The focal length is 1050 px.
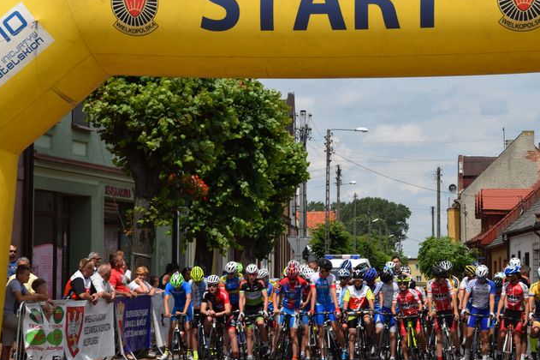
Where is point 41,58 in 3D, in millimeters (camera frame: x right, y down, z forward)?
(-2744, -1454, 12611)

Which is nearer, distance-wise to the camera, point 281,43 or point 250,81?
point 281,43

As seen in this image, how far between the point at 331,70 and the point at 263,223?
2326 cm

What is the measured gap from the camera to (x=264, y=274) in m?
17.9

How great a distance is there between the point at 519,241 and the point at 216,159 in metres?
30.4

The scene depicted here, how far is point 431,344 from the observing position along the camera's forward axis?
1775cm

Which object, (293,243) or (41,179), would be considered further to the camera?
(293,243)

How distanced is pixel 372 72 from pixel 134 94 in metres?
8.68

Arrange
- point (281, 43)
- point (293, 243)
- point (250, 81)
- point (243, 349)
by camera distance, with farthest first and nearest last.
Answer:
1. point (293, 243)
2. point (250, 81)
3. point (243, 349)
4. point (281, 43)

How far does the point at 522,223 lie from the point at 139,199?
98.2 ft

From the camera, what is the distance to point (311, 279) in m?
18.0

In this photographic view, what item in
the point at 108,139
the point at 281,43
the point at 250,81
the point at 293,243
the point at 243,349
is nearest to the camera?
the point at 281,43

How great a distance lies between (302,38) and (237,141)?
18.4 m

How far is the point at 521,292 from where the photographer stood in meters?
17.2

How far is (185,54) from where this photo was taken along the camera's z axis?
41.0 feet

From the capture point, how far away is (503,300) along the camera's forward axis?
679 inches

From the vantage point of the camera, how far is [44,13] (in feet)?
41.1

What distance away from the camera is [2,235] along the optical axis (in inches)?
514

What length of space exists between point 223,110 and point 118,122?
2066 mm

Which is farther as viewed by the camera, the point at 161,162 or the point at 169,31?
the point at 161,162

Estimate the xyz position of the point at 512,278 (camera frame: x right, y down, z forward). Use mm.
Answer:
(3940, 1594, 17234)

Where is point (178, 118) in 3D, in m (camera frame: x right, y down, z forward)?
(-1.73, -1.16, 19.92)

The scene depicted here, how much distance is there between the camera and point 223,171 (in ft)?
99.3
